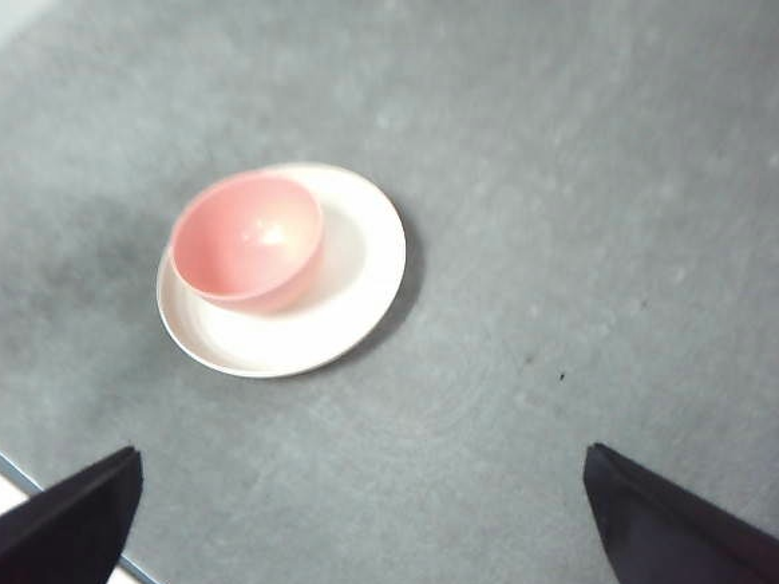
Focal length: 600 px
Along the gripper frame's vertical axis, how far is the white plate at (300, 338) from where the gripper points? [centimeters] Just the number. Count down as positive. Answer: 10.7
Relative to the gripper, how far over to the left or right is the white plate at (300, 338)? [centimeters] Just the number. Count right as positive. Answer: -4.8
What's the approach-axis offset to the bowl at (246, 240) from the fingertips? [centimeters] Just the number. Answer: 38.6
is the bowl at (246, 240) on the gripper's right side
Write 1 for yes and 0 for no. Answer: 0
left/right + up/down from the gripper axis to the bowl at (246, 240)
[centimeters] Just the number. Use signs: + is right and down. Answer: -9.6, 4.7
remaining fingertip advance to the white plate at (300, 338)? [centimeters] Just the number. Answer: 31.9
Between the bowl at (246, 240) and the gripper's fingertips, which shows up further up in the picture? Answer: the bowl at (246, 240)
